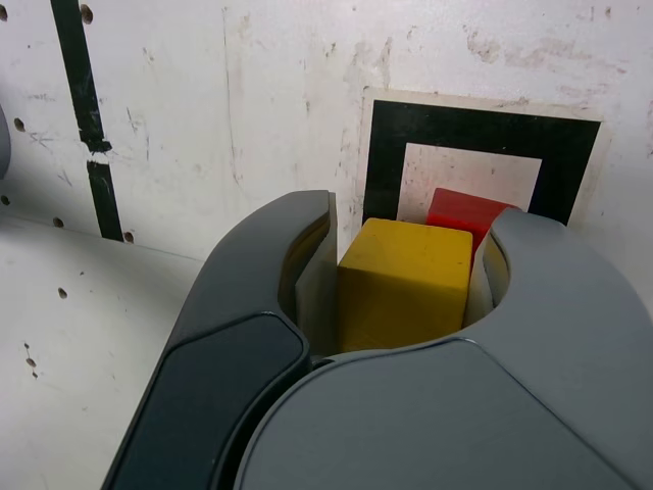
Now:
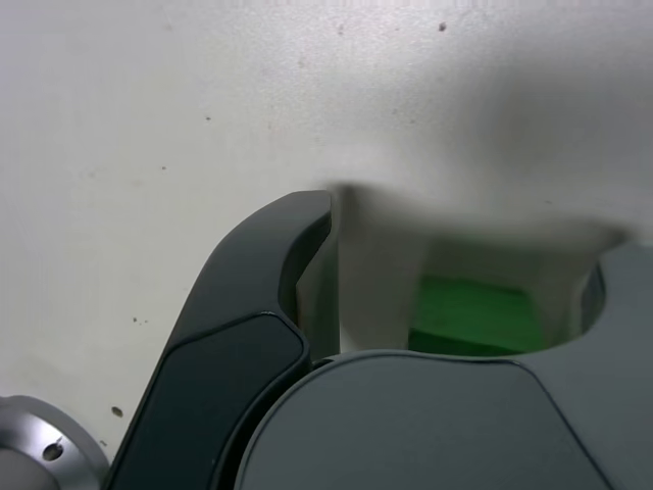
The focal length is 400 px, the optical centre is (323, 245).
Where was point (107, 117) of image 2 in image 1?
out of view
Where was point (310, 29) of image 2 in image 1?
out of view
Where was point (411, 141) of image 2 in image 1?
out of view
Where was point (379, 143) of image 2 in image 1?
out of view
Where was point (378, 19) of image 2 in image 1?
out of view
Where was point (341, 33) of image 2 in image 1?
out of view
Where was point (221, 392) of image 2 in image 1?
on the gripper
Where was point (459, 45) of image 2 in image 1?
out of view
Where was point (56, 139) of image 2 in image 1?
out of view
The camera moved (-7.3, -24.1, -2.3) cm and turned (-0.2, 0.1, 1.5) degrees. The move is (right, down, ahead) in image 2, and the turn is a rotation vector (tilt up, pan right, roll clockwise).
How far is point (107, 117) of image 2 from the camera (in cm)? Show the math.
Same point in image 1: out of view, so can't triangulate
Estimated depth ≈ 16.8 cm
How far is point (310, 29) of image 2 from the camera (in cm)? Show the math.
Same point in image 1: out of view, so can't triangulate
Estimated depth ≈ 12.8 cm
